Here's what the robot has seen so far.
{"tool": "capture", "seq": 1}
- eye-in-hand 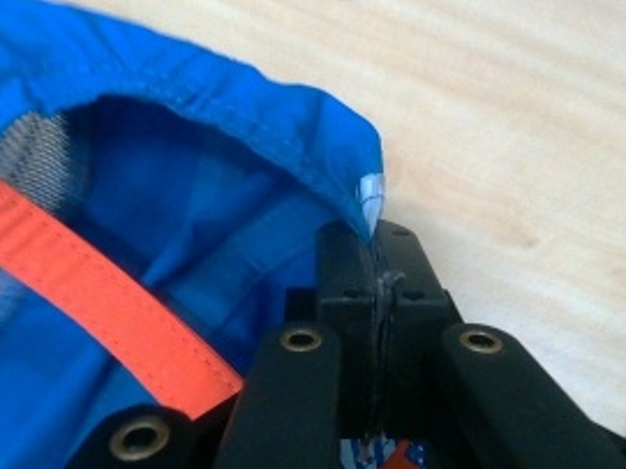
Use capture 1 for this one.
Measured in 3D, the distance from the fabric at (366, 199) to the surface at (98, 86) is 7 cm.
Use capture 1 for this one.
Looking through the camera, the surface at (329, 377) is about 6 cm away.
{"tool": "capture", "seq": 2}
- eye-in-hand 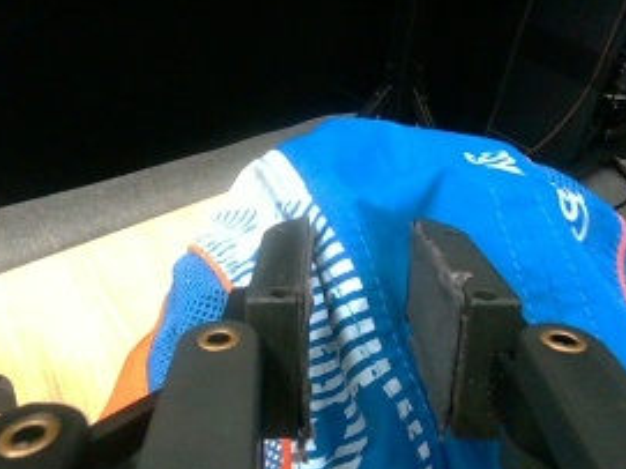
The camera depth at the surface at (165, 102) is 131 cm.
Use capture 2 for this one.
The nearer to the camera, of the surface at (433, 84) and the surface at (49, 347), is the surface at (49, 347).
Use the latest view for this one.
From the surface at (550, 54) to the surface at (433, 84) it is 36 cm.
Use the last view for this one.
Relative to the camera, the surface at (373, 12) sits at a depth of 140 cm.
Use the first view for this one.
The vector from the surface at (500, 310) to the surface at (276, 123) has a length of 10 cm.
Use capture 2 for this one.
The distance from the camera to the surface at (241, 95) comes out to 140 cm.
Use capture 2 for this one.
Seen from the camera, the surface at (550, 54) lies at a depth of 126 cm.
